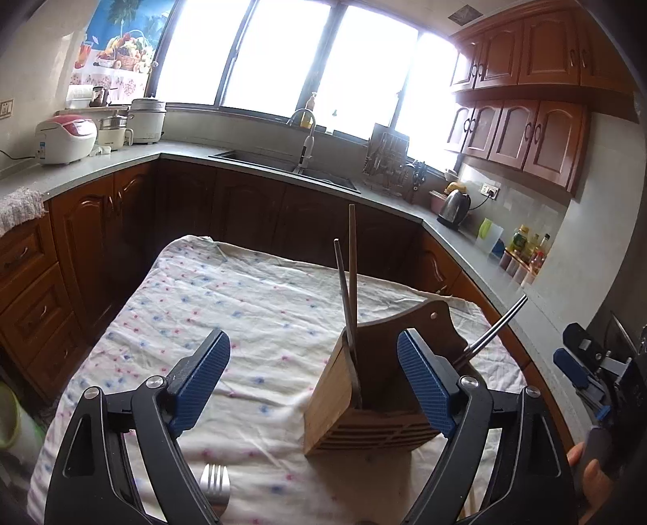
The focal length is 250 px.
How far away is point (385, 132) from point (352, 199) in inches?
23.67

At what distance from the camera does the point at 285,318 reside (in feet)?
1.282

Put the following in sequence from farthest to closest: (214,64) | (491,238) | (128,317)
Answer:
(214,64) > (491,238) > (128,317)

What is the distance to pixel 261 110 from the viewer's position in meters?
1.596

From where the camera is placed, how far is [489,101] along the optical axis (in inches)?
38.25

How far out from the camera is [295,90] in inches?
59.86

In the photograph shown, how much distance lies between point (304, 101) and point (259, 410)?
1878 millimetres

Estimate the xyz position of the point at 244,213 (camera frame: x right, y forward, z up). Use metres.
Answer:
(-0.334, 1.208, 0.260)

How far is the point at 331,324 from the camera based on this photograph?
40.5cm

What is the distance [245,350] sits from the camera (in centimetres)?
31.1

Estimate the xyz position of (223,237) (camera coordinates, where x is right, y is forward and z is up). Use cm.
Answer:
(-46.9, 127.3, 14.7)

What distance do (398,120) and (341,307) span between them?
1756 millimetres

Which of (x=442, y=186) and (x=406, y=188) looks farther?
(x=442, y=186)

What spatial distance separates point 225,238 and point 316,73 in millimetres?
1363

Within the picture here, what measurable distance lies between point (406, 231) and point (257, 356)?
1.118m

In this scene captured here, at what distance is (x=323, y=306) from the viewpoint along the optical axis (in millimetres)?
440

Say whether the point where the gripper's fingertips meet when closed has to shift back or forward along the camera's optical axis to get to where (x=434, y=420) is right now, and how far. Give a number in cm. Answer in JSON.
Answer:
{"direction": "back", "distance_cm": 6.3}

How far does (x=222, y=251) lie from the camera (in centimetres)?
48.2

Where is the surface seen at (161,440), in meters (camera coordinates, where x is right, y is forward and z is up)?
(-0.040, 0.045, -0.047)

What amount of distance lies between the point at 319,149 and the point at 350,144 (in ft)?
0.694

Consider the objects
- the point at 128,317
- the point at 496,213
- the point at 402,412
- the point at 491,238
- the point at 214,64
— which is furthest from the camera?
the point at 214,64

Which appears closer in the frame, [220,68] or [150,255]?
[150,255]

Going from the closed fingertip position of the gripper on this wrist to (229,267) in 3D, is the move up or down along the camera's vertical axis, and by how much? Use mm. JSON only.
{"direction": "up", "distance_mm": 30}

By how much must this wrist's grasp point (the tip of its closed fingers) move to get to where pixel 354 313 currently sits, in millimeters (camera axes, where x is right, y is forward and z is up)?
(33, 55, -2)

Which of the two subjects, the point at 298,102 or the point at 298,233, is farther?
the point at 298,102

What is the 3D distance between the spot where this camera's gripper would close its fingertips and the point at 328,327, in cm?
27.6

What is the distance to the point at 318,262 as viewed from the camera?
1345 mm
